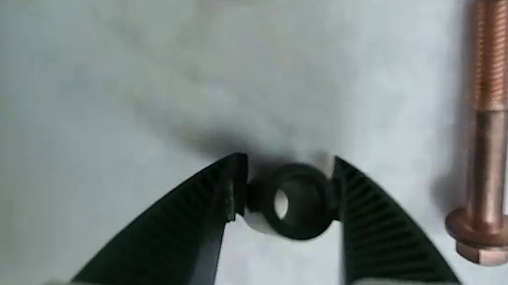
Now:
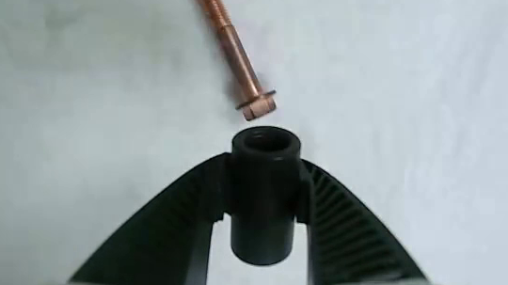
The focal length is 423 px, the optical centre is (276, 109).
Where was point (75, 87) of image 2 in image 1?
[208, 106]
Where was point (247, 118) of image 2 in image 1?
[463, 254]
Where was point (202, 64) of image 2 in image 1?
[418, 138]
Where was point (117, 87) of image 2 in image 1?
[272, 127]
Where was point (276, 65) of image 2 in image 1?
out of view
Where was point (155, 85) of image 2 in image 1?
[332, 144]
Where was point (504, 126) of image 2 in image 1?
out of view
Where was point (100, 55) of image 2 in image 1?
[265, 70]
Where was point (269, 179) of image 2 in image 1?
moved
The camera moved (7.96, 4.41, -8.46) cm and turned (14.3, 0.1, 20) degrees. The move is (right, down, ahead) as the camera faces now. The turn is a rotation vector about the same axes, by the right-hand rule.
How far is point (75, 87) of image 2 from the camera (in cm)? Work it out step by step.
Same point in image 1: (208, 106)
Lens distortion: small
Corrected for the turn = (208, 106) rotated by (-14.3, -0.1, -20) degrees = (227, 236)
Parallax in x = 227 - 75 = 152 px
Pixels from centre = 227 - 276 = -49 px
Depth = (focal length * move right - pixels from centre * move ahead) / parallax = (423 * 7.96 - (-49) * (-8.46)) / 152 = (3367.08 - 414.54) / 152 = 2952.54 / 152 = 19.4 cm
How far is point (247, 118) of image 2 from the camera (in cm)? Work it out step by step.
Same point in image 1: (463, 254)
Lens distortion: small
Corrected for the turn = (463, 254) rotated by (-14.3, -0.1, -20) degrees = (543, 298)
Parallax in x = 543 - 247 = 296 px
Pixels from centre = 543 - 276 = 267 px
Depth = (focal length * move right - pixels from centre * move ahead) / parallax = (423 * 7.96 - 267 * (-8.46)) / 296 = (3367.08 - (-2258.82)) / 296 = 5625.9 / 296 = 19.0 cm
